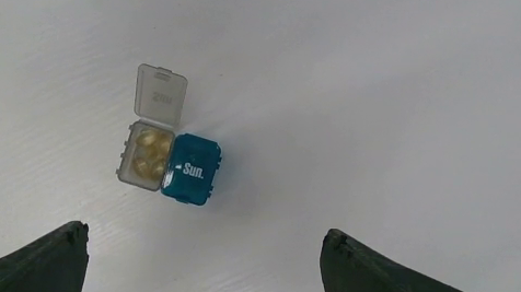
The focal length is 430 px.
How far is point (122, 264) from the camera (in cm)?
27.8
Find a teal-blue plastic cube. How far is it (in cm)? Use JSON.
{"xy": [194, 160], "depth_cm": 25.7}
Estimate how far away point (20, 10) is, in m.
0.27
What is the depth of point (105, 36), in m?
0.28
